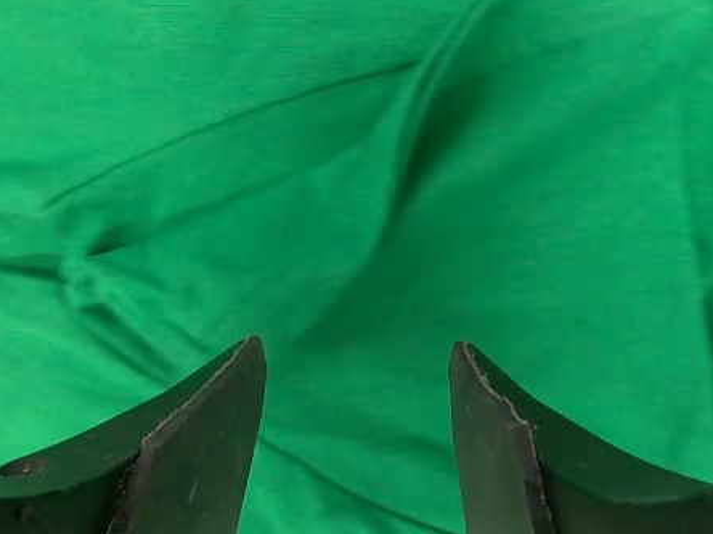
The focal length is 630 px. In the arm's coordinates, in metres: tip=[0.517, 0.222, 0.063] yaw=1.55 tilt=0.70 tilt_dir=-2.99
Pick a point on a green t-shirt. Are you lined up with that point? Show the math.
Green t-shirt: pixel (366, 132)
Spot straight below the gripper: (376, 324)
Error right in the image ≈ -0.002 m
Error up in the image ≈ 0.053 m
Image right, in the arm's axes = (cos(yaw), sin(yaw)) = (cos(1.55), sin(1.55)) = (0.021, 1.000)
Image up, in the arm's axes = (-sin(yaw), cos(yaw)) = (-1.000, 0.021)
Move = error right * image right + error up * image up = -0.002 * (0.021, 1.000) + 0.053 * (-1.000, 0.021) = (-0.053, -0.001) m
New position = tip + move = (0.517, 0.222) + (-0.053, -0.001) = (0.464, 0.221) m
Length of the move = sqrt((-0.053)^2 + (-0.001)^2) = 0.053 m
Lined up (within 0.02 m)? 0.053 >= 0.02, so no
